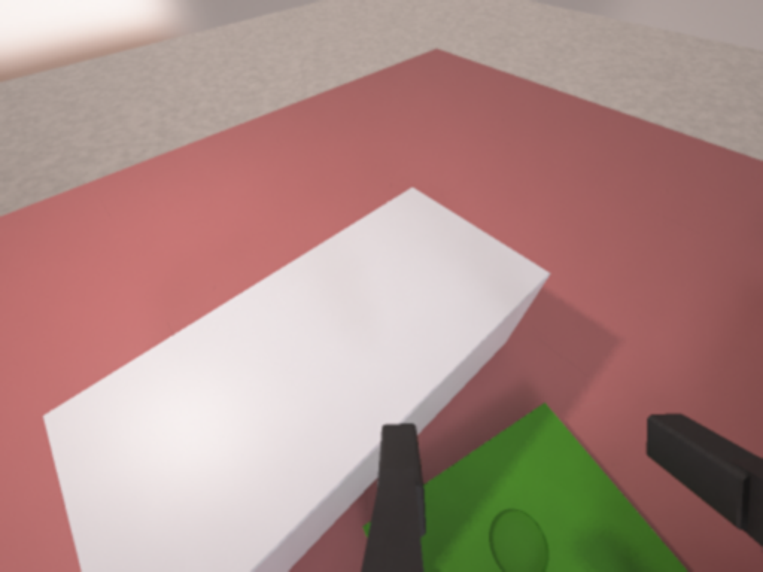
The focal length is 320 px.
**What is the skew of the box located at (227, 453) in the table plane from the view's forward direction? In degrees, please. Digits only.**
50

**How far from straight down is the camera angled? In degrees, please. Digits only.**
36

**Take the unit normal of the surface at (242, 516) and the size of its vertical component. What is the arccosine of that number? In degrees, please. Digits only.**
0

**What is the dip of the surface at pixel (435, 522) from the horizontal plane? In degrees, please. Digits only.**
0

